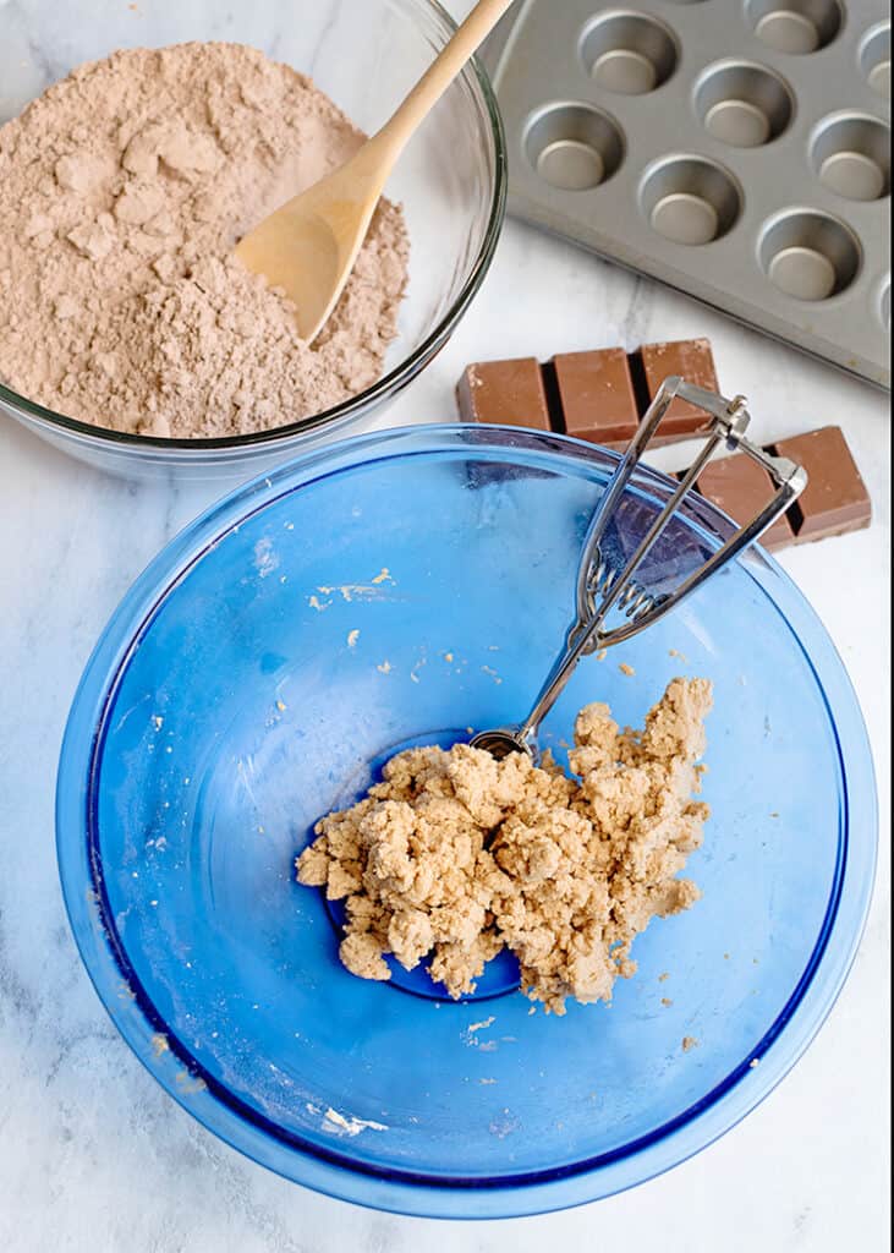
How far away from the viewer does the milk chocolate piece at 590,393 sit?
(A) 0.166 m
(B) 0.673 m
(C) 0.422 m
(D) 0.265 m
(B)
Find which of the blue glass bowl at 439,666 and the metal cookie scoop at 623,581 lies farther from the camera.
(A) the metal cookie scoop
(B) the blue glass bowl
(B)
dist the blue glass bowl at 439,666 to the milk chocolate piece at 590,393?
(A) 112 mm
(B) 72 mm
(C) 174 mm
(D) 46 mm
(A)
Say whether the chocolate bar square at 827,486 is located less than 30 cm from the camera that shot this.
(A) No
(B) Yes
(A)
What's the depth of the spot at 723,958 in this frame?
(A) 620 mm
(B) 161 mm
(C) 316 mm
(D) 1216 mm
(A)
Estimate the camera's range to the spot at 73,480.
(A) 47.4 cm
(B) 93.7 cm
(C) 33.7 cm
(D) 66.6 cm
(D)
